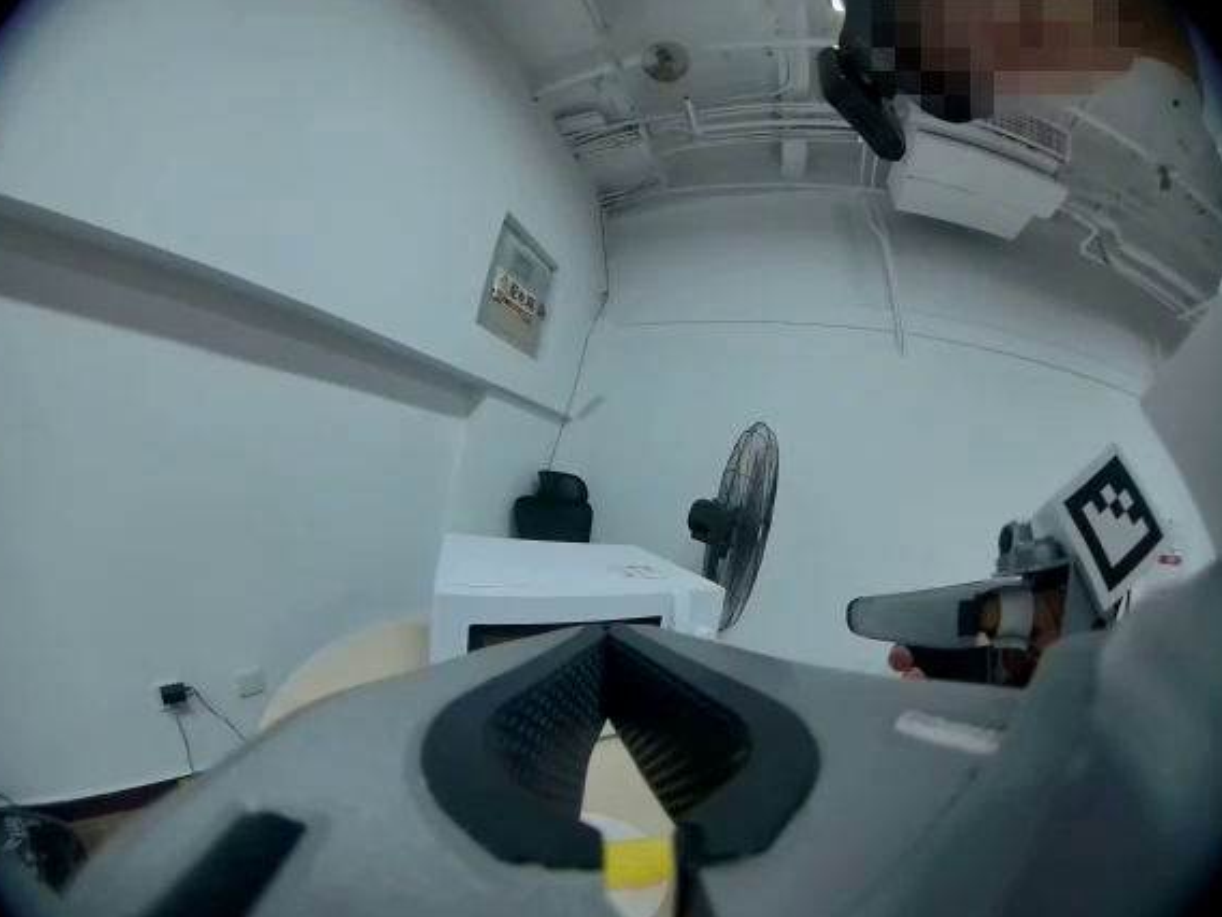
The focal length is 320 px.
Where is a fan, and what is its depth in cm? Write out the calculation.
Location: (730, 524)
Endpoints: (688, 513), (766, 531)
Apparent size = √((766 − 688)² + (531 − 513)²) = 80 px
True size ≈ 30.8 cm
Depth = focal length × true size / apparent size = 320 × 30.8 / 80 = 123.2 cm
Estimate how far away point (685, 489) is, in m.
1.684
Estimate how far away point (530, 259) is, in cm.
141.7
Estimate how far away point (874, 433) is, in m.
1.326
